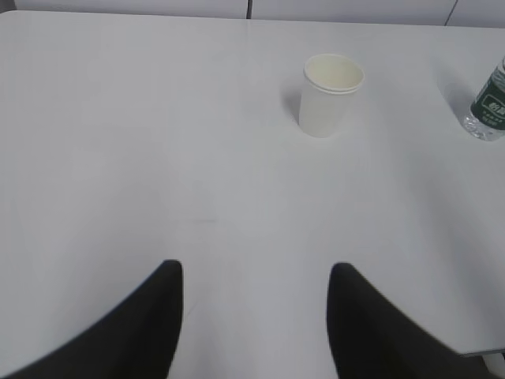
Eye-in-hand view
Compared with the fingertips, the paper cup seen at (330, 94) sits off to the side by 0.08 m right.
